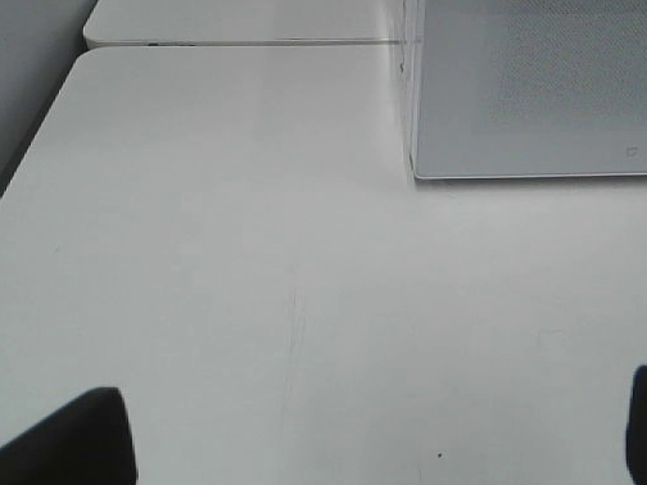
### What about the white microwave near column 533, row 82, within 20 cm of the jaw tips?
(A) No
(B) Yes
(A) No

